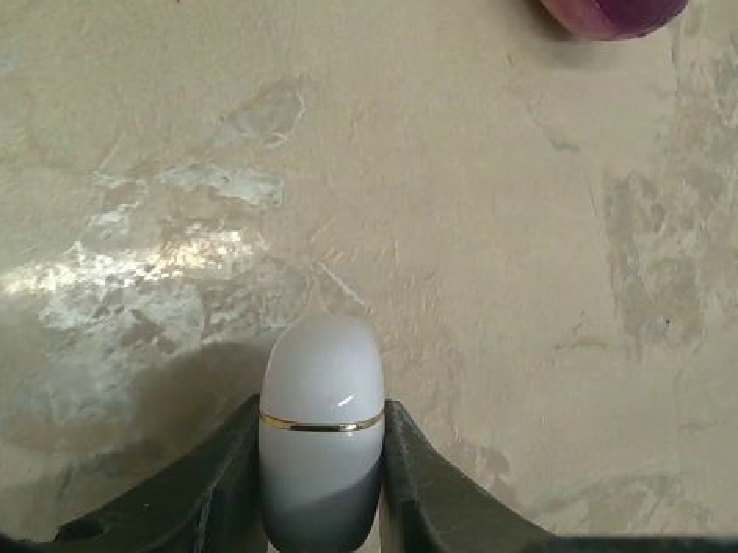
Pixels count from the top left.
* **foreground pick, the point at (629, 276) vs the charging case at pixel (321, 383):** The charging case at pixel (321, 383).
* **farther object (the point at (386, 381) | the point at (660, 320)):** The point at (660, 320).
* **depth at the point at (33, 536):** 0.124 m.
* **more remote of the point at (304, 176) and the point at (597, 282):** The point at (597, 282).
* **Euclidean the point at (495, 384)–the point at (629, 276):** 0.095 m.
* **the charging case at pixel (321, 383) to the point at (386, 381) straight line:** 0.078 m.
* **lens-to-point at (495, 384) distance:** 0.210 m.
